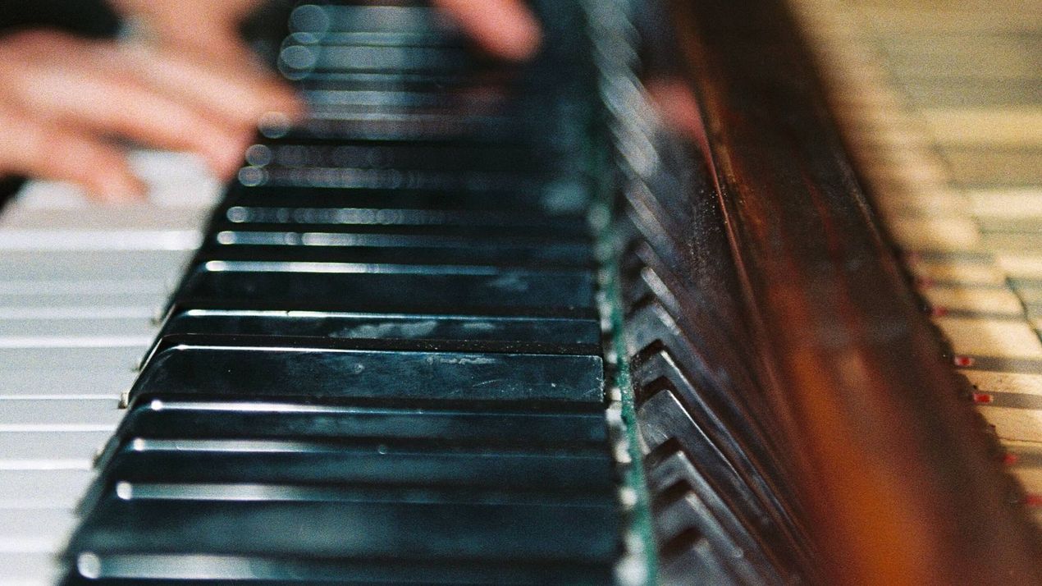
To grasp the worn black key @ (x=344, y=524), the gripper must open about 1.2 centimetres.
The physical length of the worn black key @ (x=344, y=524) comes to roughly 9.3 centimetres.
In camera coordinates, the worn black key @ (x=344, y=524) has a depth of 26.4 centimetres.
